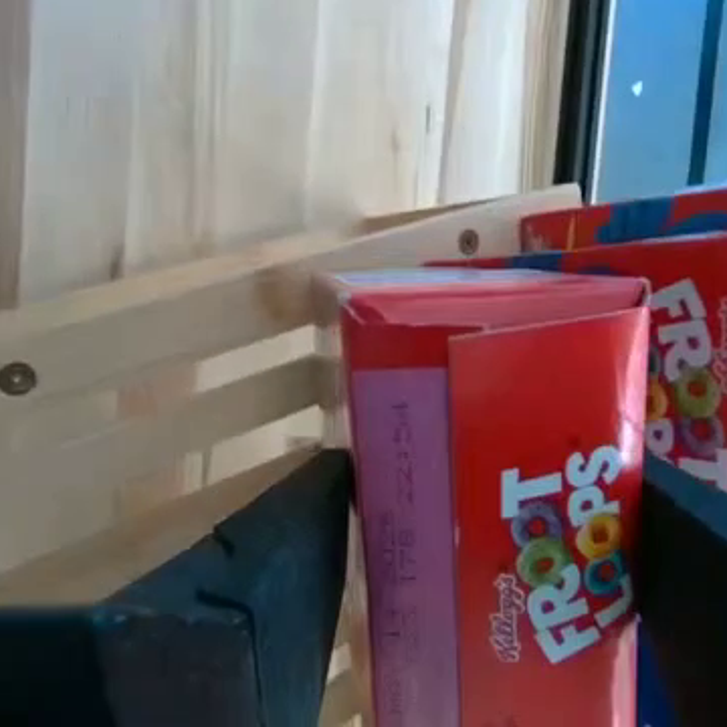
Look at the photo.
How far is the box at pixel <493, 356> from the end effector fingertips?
Looks like 3.2 cm.
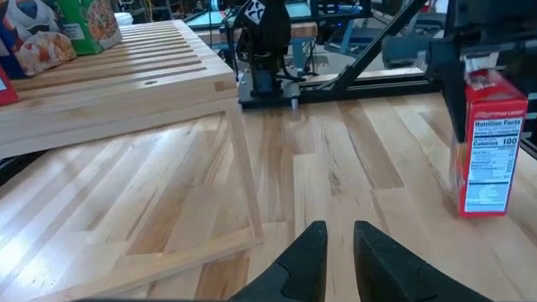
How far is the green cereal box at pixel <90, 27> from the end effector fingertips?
Looks like 34.0 cm.
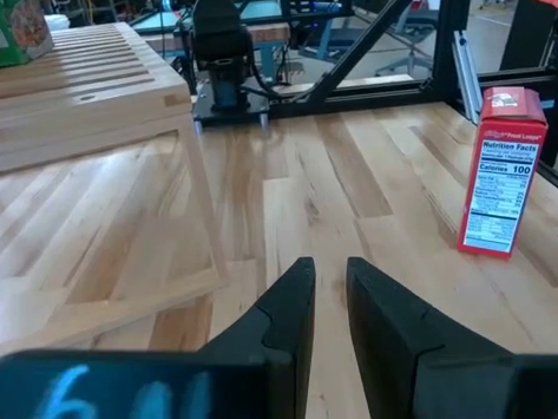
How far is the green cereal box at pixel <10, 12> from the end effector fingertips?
Looks like 35.0 cm.
